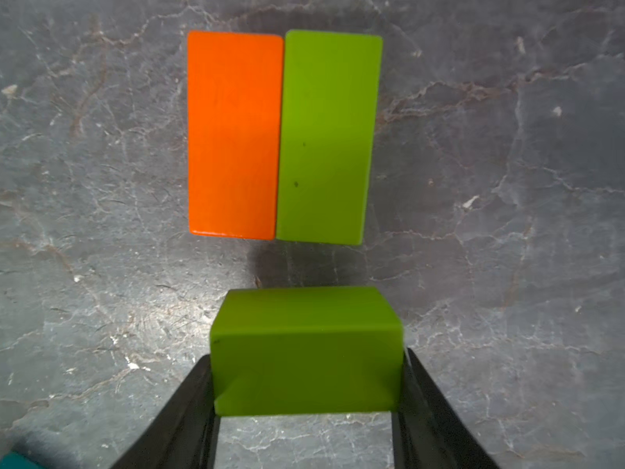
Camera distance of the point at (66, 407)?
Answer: 0.131m, roughly.
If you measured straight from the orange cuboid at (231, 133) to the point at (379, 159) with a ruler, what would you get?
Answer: approx 0.066m
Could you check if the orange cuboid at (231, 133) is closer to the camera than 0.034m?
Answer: no
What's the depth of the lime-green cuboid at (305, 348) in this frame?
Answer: Looks like 0.082m.
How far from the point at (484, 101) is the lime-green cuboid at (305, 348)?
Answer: They're about 0.119m apart.
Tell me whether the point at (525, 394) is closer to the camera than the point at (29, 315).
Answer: no
